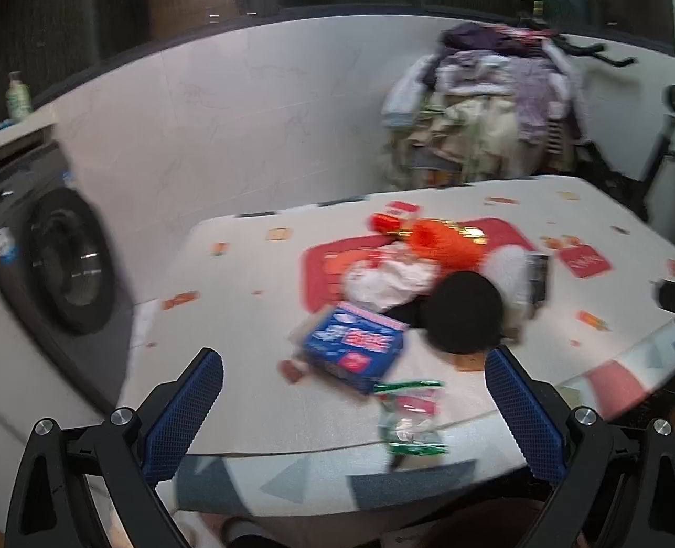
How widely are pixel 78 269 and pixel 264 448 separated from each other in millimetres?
1078

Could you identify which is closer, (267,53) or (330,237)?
(330,237)

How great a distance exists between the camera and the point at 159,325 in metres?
0.438

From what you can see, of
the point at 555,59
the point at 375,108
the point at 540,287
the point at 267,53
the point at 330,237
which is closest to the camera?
the point at 540,287

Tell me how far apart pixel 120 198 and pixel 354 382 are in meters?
1.205

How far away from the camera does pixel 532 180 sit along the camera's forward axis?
67.4 cm

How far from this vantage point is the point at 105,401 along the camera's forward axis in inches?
31.16

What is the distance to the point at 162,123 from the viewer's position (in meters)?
0.965

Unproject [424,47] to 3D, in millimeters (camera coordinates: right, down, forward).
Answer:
(367, -968, 1102)

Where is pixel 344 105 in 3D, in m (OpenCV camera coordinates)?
(0.022, -0.670, 1.164)

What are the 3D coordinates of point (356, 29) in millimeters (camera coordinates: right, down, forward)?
(64, -952, 996)

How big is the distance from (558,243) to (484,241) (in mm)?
143

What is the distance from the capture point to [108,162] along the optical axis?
0.948 m

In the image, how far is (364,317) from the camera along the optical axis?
1.176ft

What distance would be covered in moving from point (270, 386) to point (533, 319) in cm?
33.1

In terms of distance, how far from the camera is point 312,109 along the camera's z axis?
113.8 centimetres

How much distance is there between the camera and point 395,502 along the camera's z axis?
0.235 m

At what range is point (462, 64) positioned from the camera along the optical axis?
0.822 m

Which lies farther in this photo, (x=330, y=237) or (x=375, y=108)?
(x=375, y=108)

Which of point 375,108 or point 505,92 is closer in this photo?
point 505,92

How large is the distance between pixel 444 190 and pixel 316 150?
72.2 centimetres

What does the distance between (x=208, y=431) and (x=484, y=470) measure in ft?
0.922

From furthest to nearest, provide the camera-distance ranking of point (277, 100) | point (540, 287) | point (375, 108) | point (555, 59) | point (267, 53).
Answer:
point (375, 108), point (277, 100), point (267, 53), point (555, 59), point (540, 287)
